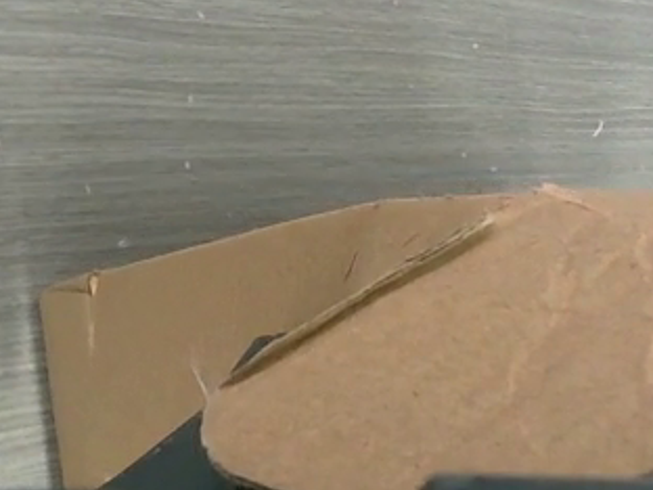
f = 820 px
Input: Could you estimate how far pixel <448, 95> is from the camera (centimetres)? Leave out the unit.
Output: 41.6
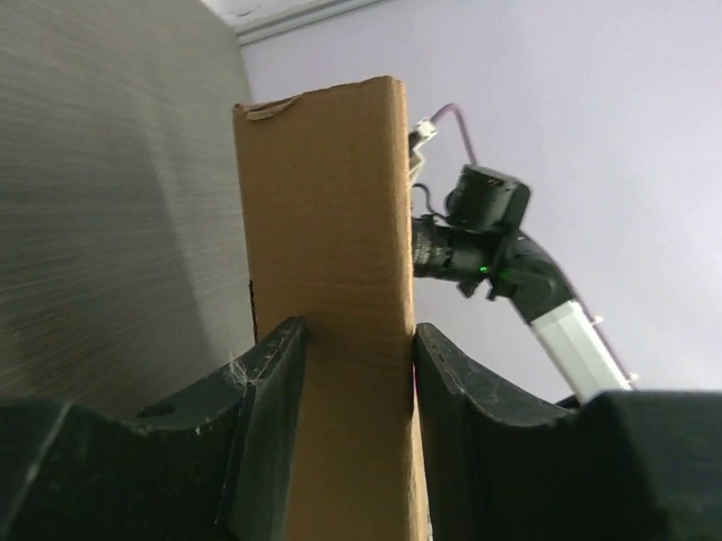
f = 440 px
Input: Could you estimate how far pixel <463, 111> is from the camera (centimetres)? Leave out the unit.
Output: 79.7
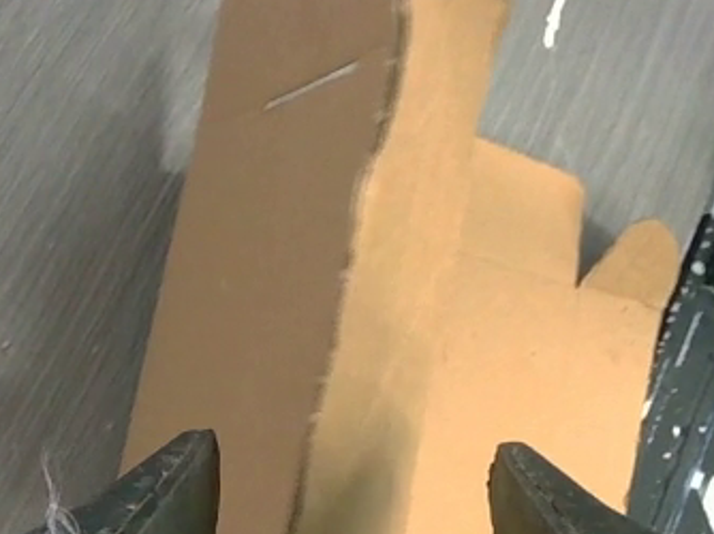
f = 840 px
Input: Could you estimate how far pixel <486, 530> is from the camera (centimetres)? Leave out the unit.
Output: 42.9
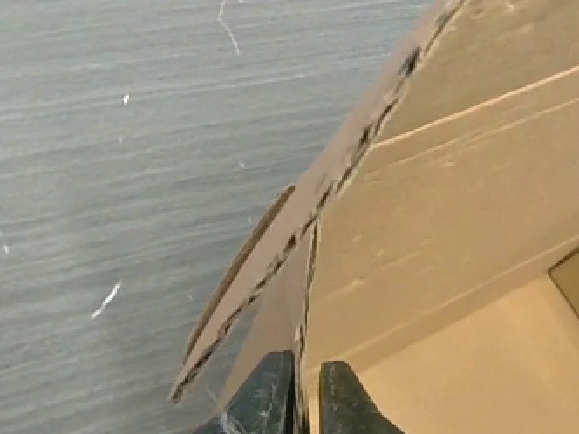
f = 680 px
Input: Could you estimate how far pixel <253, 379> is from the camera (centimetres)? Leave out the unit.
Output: 12.5
